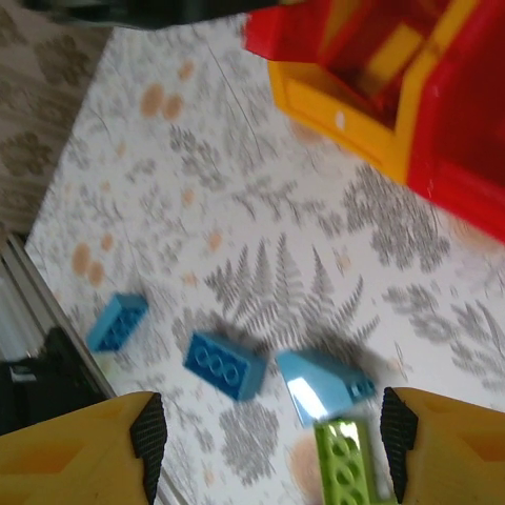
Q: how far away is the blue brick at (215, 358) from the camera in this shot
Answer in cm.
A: Approximately 31.2 cm
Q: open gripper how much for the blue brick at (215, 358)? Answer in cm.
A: Approximately 3.6 cm
